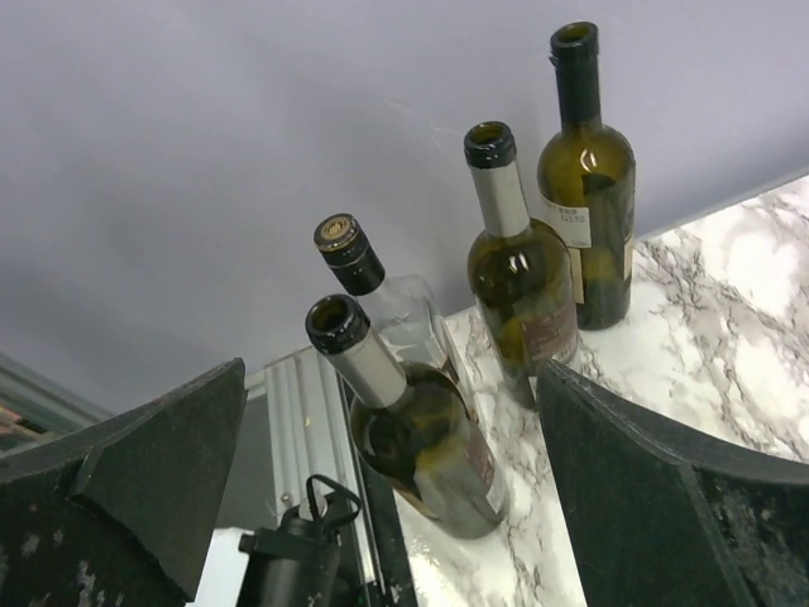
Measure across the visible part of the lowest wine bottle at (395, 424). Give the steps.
Physical size: about 7.1 cm
Edge pixels: (363, 458), (445, 375)
Apparent size = sqrt((445 - 363)^2 + (458 - 375)^2) = 117 px
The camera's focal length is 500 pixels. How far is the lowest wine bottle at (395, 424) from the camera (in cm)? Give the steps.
Depth = focal length * physical size / apparent size = 500 * 7.1 / 117 = 30.3 cm
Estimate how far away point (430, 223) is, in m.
0.515
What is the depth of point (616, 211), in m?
0.385
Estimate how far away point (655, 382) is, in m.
0.456
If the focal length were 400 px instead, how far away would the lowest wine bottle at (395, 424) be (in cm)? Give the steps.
Depth = focal length * physical size / apparent size = 400 * 7.1 / 117 = 24.3 cm
